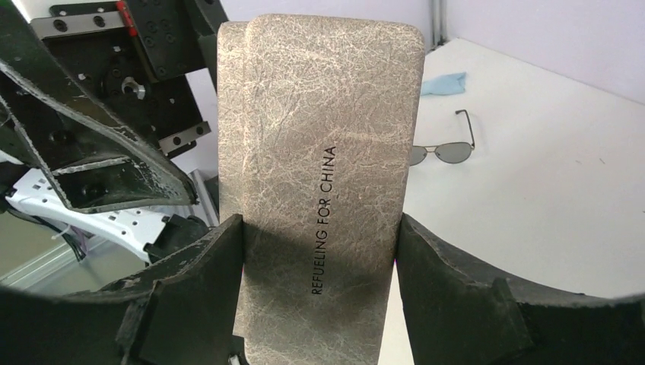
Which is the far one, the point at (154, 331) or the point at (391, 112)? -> The point at (391, 112).
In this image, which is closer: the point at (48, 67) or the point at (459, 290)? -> The point at (459, 290) is closest.
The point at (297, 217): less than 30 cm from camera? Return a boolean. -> true
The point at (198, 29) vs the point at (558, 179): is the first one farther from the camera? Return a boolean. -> false
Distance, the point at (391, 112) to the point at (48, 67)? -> They're about 15.4 cm apart.
